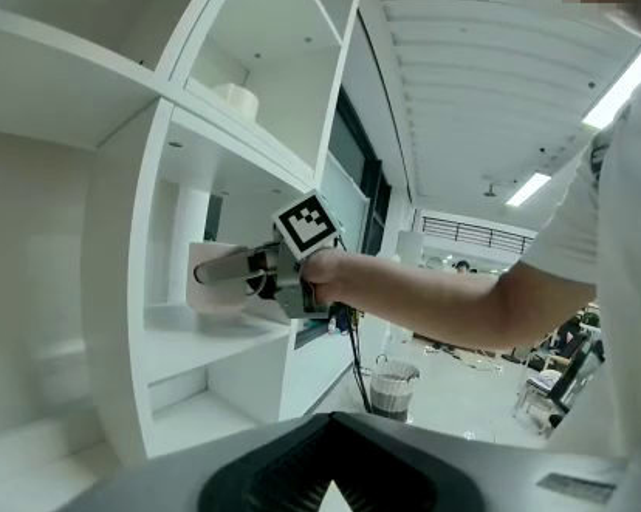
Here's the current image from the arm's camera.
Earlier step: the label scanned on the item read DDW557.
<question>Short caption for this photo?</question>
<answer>Arm reaching into white shelves</answer>
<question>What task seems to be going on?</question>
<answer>Someone is using a hand-held gripper to put a pale object on a shelf or take it off.</answer>
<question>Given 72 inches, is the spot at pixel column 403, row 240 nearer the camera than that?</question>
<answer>No.</answer>
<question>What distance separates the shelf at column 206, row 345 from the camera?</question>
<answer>Roughly 10.0 inches.</answer>
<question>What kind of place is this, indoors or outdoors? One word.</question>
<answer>Indoors</answer>
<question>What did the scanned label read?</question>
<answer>DDW557</answer>
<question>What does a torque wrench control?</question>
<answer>How tightly a fastener is turned</answer>
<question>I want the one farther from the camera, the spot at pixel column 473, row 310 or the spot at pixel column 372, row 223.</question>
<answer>The spot at pixel column 372, row 223.</answer>
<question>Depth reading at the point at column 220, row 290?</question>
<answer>Roughly 11.4 inches.</answer>
